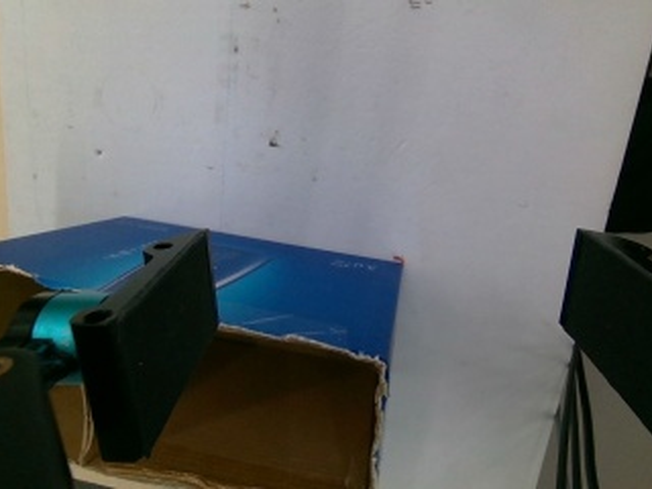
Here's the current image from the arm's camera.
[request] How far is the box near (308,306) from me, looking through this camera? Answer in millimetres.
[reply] 242 mm
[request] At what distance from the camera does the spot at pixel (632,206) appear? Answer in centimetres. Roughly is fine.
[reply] 42 cm
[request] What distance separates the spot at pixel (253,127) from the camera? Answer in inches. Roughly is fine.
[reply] 14 in
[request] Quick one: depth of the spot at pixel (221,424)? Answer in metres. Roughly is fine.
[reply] 0.29 m
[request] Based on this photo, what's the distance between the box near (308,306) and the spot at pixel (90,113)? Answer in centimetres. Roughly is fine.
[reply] 27 cm
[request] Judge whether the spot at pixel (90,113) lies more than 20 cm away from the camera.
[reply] yes
